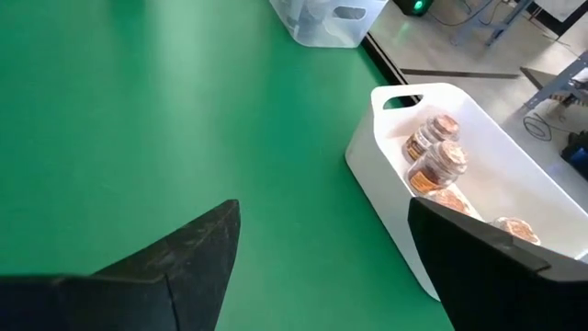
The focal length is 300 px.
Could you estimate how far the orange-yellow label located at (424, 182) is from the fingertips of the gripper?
0.239 m

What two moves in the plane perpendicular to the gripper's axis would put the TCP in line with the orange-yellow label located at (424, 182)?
0.125 m to the right, 0.069 m down

